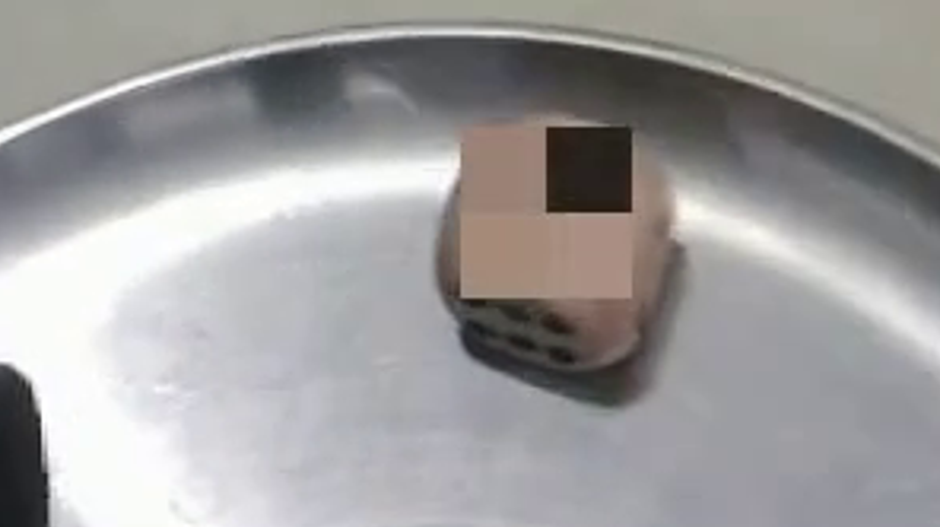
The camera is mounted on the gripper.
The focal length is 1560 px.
To fit around the die, the fingers should spread 1.4 in.
The die appears at a camera distance of 8.8 in.
